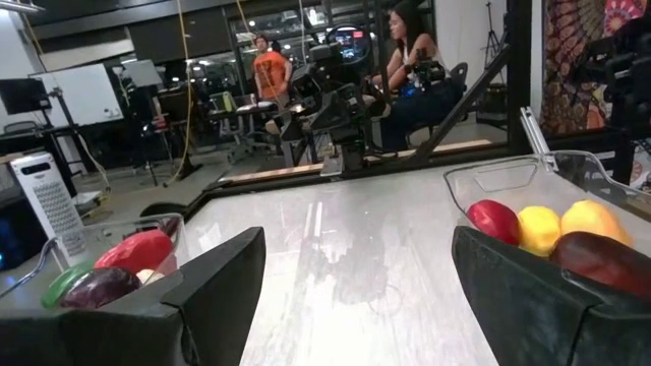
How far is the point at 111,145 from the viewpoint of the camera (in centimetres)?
456.1

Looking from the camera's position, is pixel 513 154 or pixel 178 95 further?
pixel 178 95

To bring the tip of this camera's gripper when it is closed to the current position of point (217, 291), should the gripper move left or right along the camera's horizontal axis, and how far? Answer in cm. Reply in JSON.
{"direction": "left", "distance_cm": 3.4}

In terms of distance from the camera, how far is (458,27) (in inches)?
134.89

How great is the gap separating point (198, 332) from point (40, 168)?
7.668 feet

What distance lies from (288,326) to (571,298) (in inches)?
12.63

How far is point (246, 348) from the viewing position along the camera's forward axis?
1.058 ft

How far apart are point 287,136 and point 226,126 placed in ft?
14.242

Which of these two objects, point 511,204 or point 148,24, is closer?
point 511,204

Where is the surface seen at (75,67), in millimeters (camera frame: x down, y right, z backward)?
(-1458, -3117, -4014)

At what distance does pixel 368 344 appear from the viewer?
303 mm

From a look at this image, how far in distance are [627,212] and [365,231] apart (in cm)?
35.0

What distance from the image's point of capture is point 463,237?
0.100m

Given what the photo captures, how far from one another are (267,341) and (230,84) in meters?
4.345

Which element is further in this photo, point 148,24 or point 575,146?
point 148,24

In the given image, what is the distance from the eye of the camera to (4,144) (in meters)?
3.347

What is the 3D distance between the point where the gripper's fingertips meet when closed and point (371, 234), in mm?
399

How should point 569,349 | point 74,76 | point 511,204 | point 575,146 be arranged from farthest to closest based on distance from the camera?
point 74,76
point 575,146
point 511,204
point 569,349

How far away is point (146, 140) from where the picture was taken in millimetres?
4652

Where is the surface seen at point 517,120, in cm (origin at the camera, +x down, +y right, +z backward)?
(-14.3, 41.2, -71.6)

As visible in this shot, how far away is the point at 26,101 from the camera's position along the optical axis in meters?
3.446

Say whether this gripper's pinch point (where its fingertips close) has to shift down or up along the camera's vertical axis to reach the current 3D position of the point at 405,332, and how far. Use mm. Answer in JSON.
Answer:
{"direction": "down", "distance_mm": 119}

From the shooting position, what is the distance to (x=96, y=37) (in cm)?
395.9

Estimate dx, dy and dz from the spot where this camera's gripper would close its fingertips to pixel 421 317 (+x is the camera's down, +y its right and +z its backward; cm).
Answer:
(11.0, 8.1, -21.2)

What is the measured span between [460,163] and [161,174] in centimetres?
521.2

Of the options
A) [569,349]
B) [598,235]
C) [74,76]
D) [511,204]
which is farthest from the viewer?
[74,76]

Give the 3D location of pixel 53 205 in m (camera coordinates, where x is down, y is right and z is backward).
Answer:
(0.114, -1.563, -1.849)
